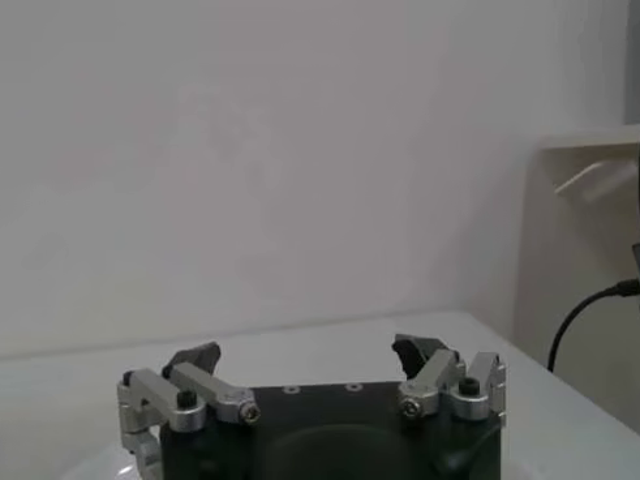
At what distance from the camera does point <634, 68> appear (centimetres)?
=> 57.0 centimetres
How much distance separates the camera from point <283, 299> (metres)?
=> 0.570 metres
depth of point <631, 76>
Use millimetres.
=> 571 millimetres
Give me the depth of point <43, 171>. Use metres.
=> 0.499 metres
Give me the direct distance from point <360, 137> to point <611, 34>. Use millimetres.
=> 332 millimetres
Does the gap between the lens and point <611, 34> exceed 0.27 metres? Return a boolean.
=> true
